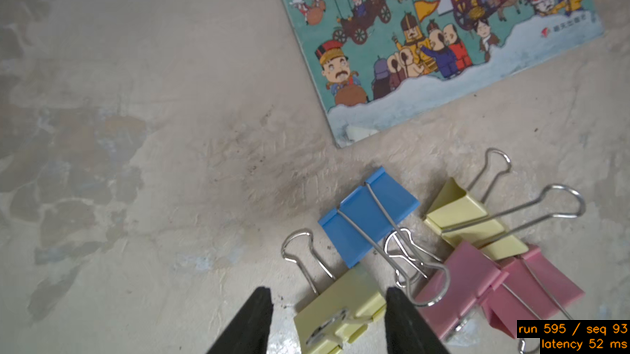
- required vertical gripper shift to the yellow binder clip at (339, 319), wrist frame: 4 cm down.
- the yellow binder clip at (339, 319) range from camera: 13 cm.
